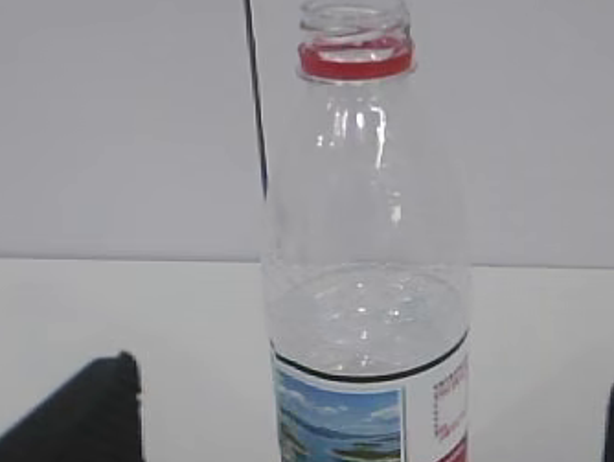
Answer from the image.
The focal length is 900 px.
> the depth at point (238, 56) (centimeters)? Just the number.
50.5
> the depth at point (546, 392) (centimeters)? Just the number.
43.4
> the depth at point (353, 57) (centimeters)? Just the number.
22.8
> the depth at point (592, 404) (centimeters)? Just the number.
42.3
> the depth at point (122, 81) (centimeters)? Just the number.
52.6
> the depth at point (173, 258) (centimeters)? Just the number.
57.9
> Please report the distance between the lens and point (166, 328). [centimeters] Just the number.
51.1
